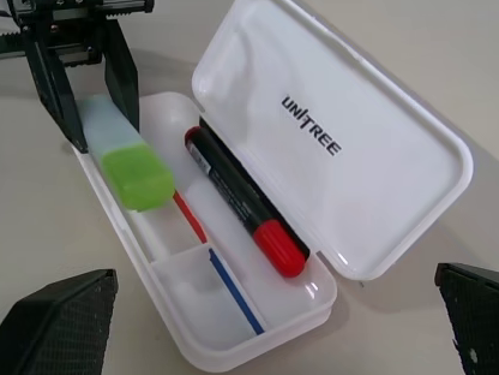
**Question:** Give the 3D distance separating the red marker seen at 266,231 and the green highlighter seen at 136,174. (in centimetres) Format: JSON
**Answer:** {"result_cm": 7.9}

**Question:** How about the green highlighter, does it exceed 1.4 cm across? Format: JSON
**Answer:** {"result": true}

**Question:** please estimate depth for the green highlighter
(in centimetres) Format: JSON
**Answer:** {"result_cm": 25.6}

